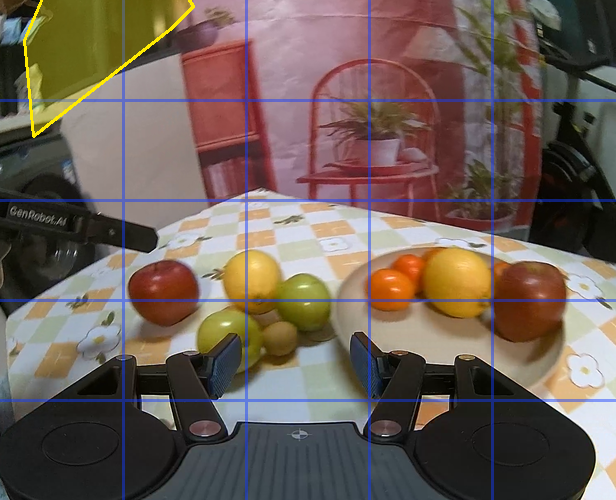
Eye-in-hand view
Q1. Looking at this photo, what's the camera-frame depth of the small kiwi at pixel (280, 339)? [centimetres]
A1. About 21.6 cm from the camera.

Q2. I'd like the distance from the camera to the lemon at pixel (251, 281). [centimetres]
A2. 24.9 cm, roughly.

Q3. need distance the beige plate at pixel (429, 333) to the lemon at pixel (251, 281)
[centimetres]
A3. Just about 15.0 cm.

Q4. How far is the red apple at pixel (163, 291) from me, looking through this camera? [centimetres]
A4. The camera is 24.2 cm from the red apple at pixel (163, 291).

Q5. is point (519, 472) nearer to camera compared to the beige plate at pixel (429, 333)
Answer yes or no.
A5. yes

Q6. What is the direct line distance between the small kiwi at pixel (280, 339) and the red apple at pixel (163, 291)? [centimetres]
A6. Approximately 11.1 cm.

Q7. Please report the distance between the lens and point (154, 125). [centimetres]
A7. Around 102.7 cm.

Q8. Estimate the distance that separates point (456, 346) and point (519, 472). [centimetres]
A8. Close to 18.8 cm.

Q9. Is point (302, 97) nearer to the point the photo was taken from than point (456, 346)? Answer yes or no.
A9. no

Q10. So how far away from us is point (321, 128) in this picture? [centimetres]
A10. That's 83.2 cm.

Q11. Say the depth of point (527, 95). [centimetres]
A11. 80.7 cm or so.

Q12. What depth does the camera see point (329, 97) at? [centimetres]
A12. I'd say 79.2 cm.

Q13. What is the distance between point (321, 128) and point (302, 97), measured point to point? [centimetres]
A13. Around 10.7 cm.

